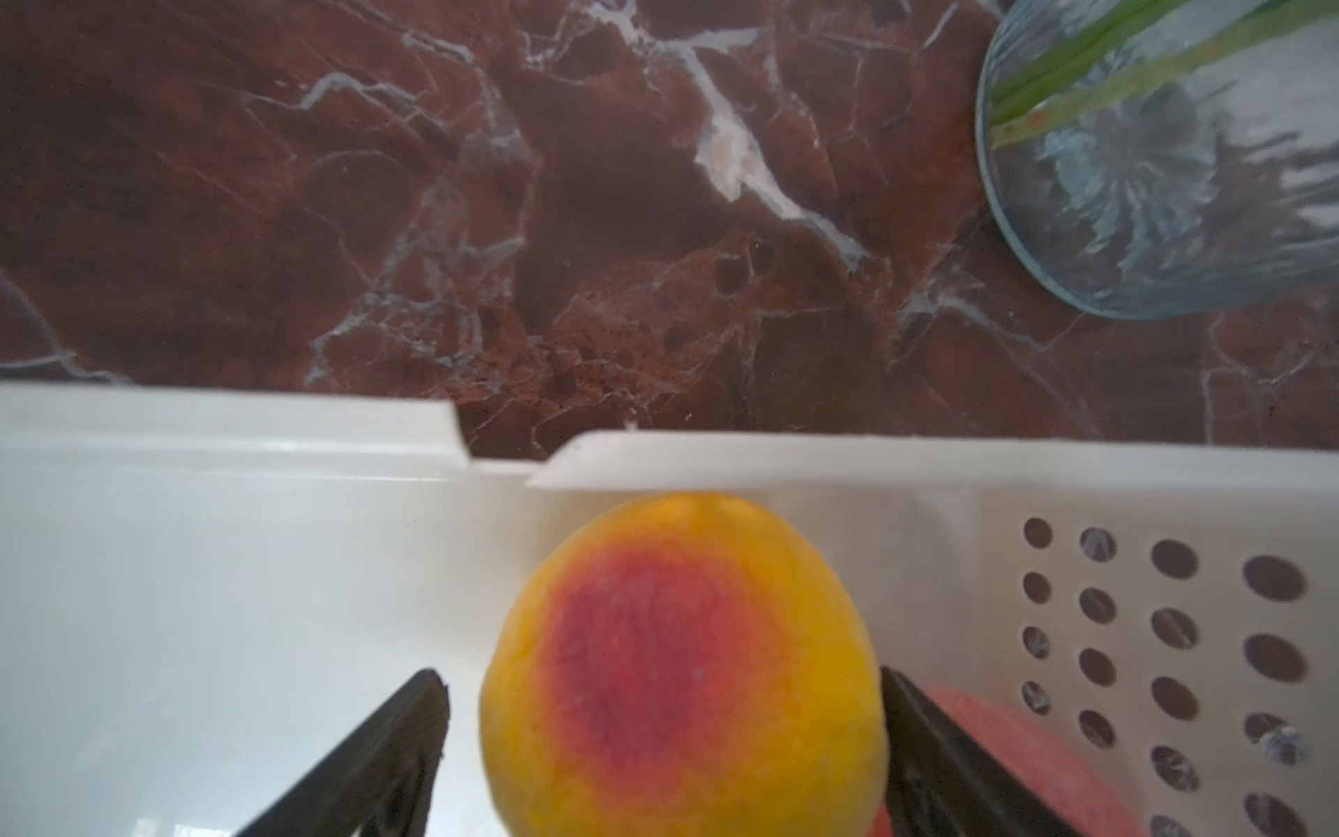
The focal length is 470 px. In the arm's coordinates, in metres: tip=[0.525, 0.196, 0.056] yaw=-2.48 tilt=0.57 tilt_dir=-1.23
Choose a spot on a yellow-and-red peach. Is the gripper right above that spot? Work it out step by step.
Yellow-and-red peach: pixel (681, 667)
Going straight down, the gripper lands at: (657, 690)
Gap right in the picture ~ -0.002 m
Gap up in the picture ~ 0.014 m
Picture right, in the arm's axes = (cos(yaw), sin(yaw)) = (cos(-2.48), sin(-2.48)) = (-0.789, -0.614)
Picture up, in the arm's axes = (-sin(yaw), cos(yaw)) = (0.614, -0.789)
Move = gap right * picture right + gap up * picture up = -0.002 * (-0.789, -0.614) + 0.014 * (0.614, -0.789) = (0.010, -0.010) m
Goal = tip + move = (0.525, 0.196) + (0.010, -0.010) = (0.535, 0.186) m
Distance to move = sqrt(0.010**2 + (-0.010)**2) = 0.014 m
Lined up (within 0.02 m)? 0.014 < 0.02, so yes
